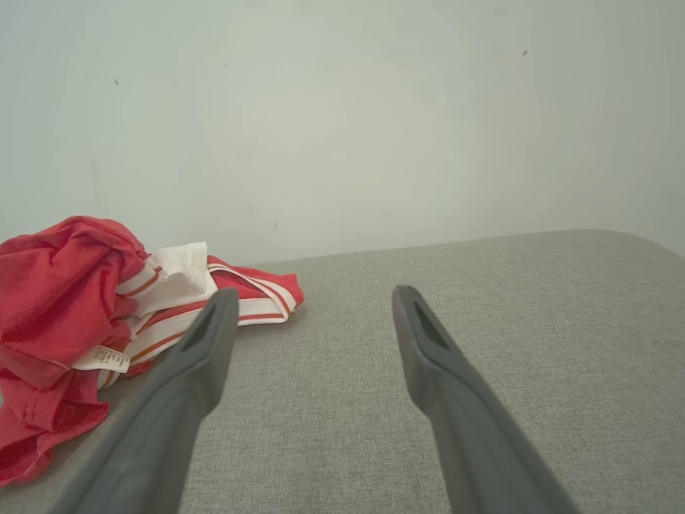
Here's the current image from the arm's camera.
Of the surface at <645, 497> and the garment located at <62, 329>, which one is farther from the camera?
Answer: the garment located at <62, 329>
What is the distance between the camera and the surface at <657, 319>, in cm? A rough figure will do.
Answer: 30 centimetres
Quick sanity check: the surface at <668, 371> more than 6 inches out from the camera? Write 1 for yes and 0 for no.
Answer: 1
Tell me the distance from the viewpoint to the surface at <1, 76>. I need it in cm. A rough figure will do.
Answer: 56 centimetres
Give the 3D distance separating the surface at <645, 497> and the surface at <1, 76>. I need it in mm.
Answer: 853 millimetres
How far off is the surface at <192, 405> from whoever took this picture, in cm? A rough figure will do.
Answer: 8 centimetres
